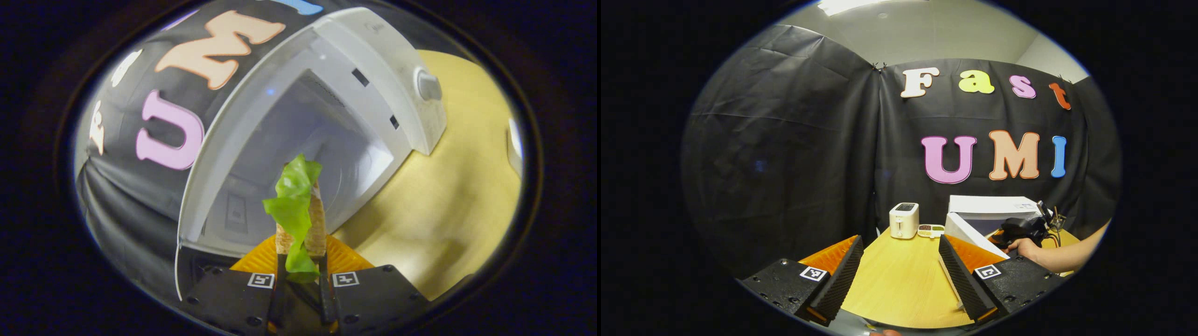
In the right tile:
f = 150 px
Checking: how far is the table at column 899, row 280 from my camera right now?
(A) 34.9 centimeters
(B) 49.4 centimeters
(C) 70.0 centimeters
Answer:
A
Is the toaster at column 904, row 219 less than 100 centimeters from the camera?
(A) No
(B) Yes
Answer:
B
Can you estimate how far the table at column 899, row 280 is from the door at column 968, row 234?
(A) 49.1 centimeters
(B) 16.2 centimeters
(C) 9.3 centimeters
(D) 28.2 centimeters
Answer:
D
Camera-to-door at column 968, row 234 range?
(A) 29.1 centimeters
(B) 48.8 centimeters
Answer:
A
How far away from the viewer does the surface at column 939, row 94 sit?
(A) 47.8 centimeters
(B) 28.4 centimeters
(C) 80.4 centimeters
(D) 16.9 centimeters
Answer:
C
what depth is the surface at column 863, row 89 at
(A) 79.9 centimeters
(B) 16.7 centimeters
(C) 7.7 centimeters
(D) 36.6 centimeters
Answer:
A
